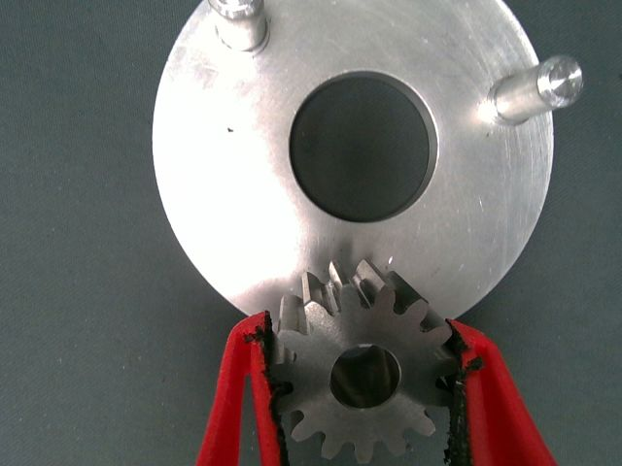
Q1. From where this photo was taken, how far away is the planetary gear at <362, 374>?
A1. I'd say 87 millimetres.

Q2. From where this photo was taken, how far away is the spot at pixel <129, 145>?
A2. I'd say 121 millimetres.

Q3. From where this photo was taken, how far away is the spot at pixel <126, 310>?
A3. I'd say 127 millimetres.

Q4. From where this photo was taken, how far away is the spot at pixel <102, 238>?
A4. I'd say 123 millimetres.

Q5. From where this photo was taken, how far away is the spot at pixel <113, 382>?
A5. I'd say 129 millimetres.

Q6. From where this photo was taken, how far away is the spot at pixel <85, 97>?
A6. I'd say 118 millimetres.

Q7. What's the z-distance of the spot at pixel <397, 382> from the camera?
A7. It's 83 millimetres away.

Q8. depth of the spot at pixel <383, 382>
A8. Maybe 85 millimetres.

